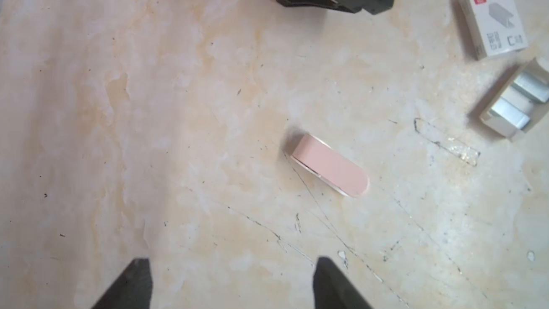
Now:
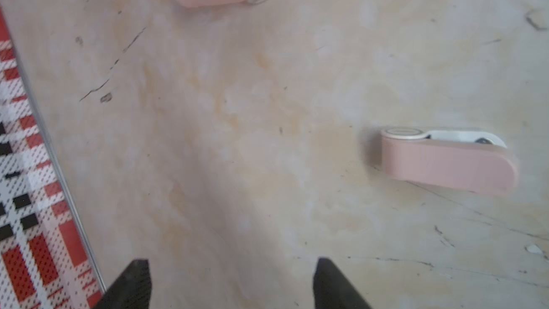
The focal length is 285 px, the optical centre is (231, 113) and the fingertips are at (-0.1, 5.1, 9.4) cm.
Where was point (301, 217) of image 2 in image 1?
[212, 161]
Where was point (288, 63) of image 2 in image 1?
[274, 50]
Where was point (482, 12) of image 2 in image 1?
[397, 102]
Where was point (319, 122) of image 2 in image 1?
[269, 103]
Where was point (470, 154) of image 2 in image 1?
[351, 166]
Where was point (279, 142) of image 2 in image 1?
[232, 99]
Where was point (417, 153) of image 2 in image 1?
[322, 151]
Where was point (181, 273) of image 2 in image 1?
[73, 152]
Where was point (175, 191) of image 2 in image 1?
[118, 83]
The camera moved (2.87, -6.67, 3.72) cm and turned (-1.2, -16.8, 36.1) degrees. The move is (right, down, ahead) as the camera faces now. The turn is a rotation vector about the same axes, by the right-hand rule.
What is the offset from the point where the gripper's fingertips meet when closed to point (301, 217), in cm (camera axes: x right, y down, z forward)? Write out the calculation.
In image 1: (212, 161)
Lens distortion: small
Corrected for the turn = (212, 161) rotated by (1.2, 16.8, -36.1) degrees = (323, 133)
Parallax in y = 133 - 217 = -84 px
Pixels from centre = 133 - 113 = 20 px
Depth = (focal length * move down - pixels from centre * move ahead) / parallax = (285 * (-6.67) - 20 * 3.72) / (-84) = (-1900.95 - 74.4) / (-84) = -1975.35 / (-84) = 23.5 cm
Right of the camera: about 5.8 cm
Down from the camera: about 8.0 cm
From the fingertips = (right, down, depth) - fingertips = (5.8, 8.0, 23.5) - (-0.1, 5.1, 9.4) = (5.9, 2.9, 14.1) cm
Would closing now pinch that exact spot? no
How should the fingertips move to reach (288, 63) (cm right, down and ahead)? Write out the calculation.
In image 1: (274, 50)
Lens distortion: small
Corrected for the turn = (274, 50) rotated by (1.2, 16.8, -36.1) degrees = (308, -1)
Parallax in y = -1 - 63 = -64 px
Pixels from centre = -1 - 113 = -114 px
Depth = (focal length * move down - pixels from centre * move ahead) / parallax = (285 * (-6.67) - (-114) * 3.72) / (-64) = (-1900.95 - (-424.08)) / (-64) = -1476.87 / (-64) = 23.1 cm
Right of the camera: about 4.6 cm
Down from the camera: about -3.8 cm
From the fingertips = (right, down, depth) - fingertips = (4.6, -3.8, 23.1) - (-0.1, 5.1, 9.4) = (4.7, -8.9, 13.7) cm
Would closing now pinch that exact spot? no
